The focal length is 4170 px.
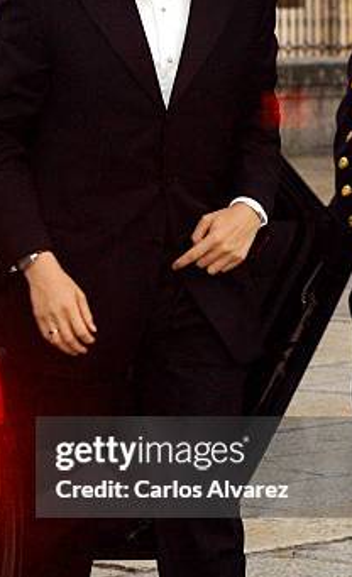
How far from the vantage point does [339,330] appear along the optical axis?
18384 millimetres

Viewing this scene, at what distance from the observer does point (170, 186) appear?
7.34 m

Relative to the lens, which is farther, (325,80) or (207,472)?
(325,80)

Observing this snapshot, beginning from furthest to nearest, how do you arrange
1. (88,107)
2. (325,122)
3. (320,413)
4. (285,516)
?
(325,122)
(320,413)
(285,516)
(88,107)

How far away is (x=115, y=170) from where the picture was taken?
7.31 m

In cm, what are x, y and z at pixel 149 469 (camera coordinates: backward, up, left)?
(-742, -32, 5)

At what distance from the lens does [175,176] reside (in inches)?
289

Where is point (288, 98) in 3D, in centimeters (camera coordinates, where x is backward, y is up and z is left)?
(-3747, 170, -101)

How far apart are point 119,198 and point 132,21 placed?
1.03ft

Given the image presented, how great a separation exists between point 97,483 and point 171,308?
36cm

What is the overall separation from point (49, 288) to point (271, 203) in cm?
48

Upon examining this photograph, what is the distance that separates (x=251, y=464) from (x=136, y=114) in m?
0.73

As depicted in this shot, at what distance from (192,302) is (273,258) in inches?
17.1

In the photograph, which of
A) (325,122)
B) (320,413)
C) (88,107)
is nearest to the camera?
(88,107)

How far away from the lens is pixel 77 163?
289 inches

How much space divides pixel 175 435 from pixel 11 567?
887 mm

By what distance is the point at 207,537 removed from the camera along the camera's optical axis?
287 inches

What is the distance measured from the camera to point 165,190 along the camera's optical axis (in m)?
7.33

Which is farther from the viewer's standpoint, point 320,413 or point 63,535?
point 320,413

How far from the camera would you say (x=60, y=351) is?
7358 mm

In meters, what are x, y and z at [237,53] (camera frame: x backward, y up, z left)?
(-7.40, 0.42, -0.11)

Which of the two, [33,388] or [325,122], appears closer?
[33,388]

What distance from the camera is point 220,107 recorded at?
7.38 metres
